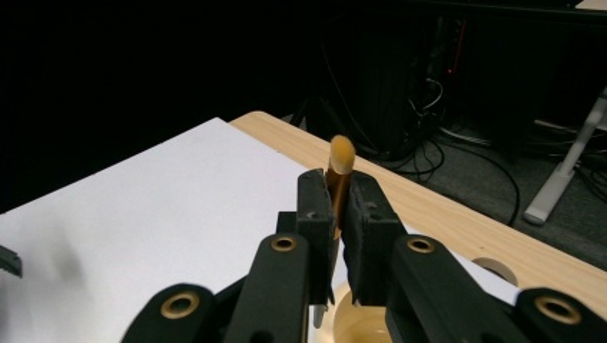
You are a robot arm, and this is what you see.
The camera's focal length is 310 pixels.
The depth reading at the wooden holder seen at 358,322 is 25cm.
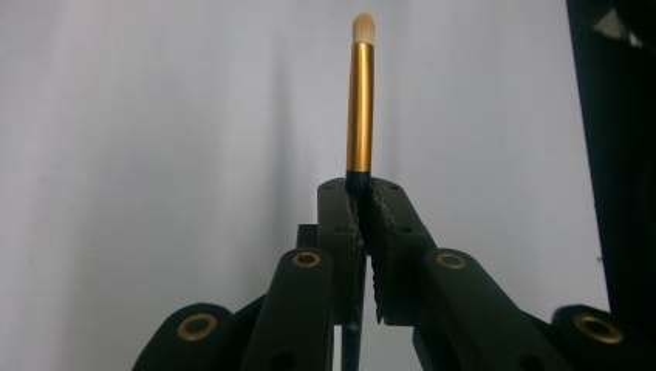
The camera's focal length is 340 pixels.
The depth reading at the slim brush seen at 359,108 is 9cm.
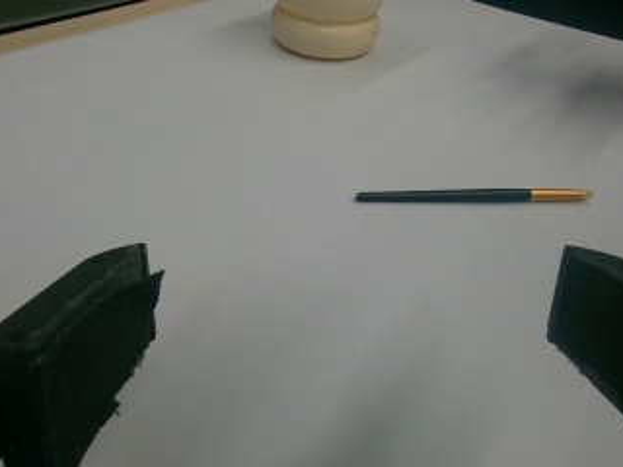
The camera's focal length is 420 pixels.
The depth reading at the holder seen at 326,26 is 36cm.
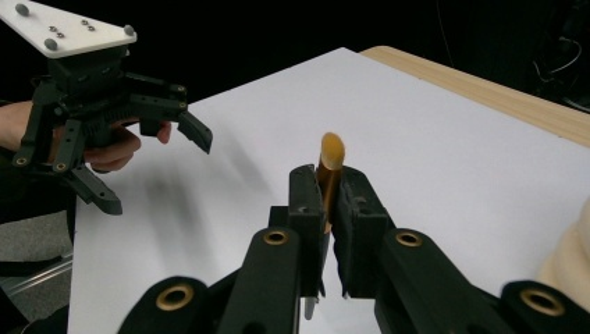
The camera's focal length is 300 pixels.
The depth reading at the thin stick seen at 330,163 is 9cm.
